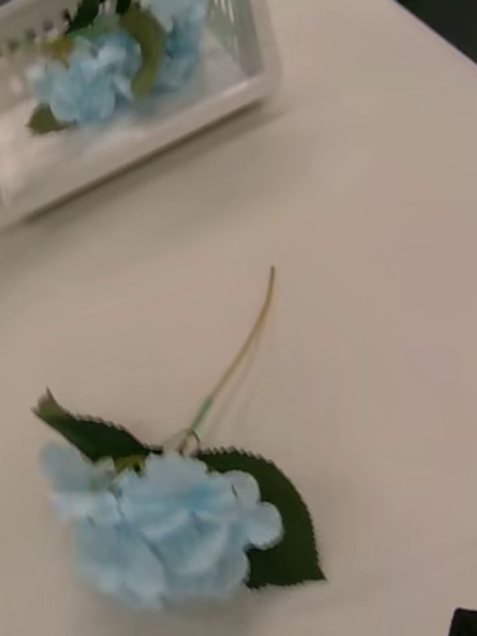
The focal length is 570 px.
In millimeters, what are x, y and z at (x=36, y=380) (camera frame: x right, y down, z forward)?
(-183, 57, 502)

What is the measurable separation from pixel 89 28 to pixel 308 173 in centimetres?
31.7

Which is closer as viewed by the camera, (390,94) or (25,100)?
(390,94)

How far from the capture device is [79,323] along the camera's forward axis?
1.734 feet

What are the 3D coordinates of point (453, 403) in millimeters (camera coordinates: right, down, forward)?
(146, 59, 400)

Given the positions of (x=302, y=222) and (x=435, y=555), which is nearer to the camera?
(x=435, y=555)

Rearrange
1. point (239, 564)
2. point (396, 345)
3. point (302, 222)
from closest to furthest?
1. point (239, 564)
2. point (396, 345)
3. point (302, 222)

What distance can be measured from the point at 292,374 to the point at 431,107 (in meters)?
0.311

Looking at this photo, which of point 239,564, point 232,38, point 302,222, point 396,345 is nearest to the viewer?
point 239,564

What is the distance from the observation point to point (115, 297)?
21.08 inches

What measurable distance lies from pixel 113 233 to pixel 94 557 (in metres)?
0.346

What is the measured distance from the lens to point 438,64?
60.4 cm

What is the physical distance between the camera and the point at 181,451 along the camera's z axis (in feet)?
1.397

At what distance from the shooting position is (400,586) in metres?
0.342

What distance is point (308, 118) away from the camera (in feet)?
2.003

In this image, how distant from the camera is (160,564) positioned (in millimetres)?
322

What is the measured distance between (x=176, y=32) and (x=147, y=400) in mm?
426

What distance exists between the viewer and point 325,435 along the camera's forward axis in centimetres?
40.8

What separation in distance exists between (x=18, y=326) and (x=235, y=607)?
0.339 metres

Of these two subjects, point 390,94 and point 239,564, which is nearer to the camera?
point 239,564

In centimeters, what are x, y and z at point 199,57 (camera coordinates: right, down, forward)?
(-4.8, -31.4, 70.0)

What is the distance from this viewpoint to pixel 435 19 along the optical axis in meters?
1.937

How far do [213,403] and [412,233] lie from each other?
218 mm
